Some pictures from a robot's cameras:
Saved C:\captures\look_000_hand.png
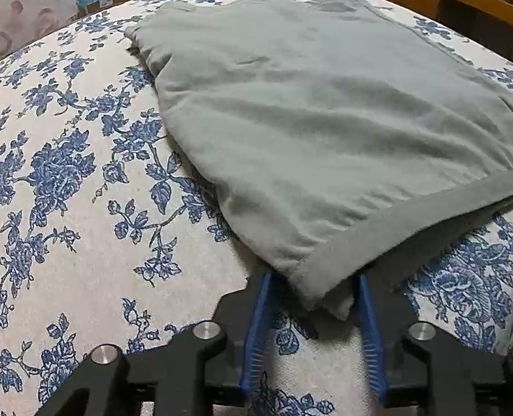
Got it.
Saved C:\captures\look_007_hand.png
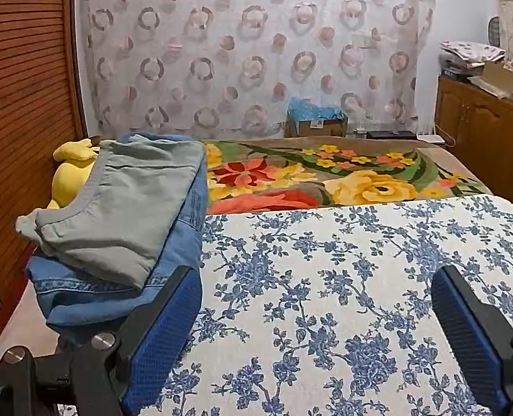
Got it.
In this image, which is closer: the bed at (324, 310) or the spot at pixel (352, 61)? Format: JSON {"result": "bed at (324, 310)"}
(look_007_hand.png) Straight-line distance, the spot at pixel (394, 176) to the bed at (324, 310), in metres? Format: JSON {"result_m": 0.943}
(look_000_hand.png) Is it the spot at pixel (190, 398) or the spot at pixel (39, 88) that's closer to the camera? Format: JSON {"result": "spot at pixel (190, 398)"}
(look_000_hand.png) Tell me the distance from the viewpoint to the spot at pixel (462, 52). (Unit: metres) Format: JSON {"result_m": 0.240}
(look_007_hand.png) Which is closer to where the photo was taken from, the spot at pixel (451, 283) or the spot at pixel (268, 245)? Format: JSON {"result": "spot at pixel (451, 283)"}
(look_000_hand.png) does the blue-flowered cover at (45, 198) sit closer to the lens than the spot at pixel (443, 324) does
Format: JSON {"result": false}
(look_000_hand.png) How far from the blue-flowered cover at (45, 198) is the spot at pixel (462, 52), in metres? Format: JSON {"result_m": 0.329}
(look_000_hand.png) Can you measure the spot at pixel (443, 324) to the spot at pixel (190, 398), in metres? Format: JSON {"result_m": 0.094}
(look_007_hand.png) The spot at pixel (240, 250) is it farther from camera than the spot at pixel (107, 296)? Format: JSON {"result": true}
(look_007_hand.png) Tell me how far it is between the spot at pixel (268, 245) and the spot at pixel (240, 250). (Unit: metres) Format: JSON {"result_m": 0.036}
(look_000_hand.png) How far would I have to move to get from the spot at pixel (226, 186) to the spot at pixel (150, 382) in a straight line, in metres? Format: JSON {"result_m": 0.083}
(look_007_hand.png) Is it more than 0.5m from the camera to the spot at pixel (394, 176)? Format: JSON {"result": true}
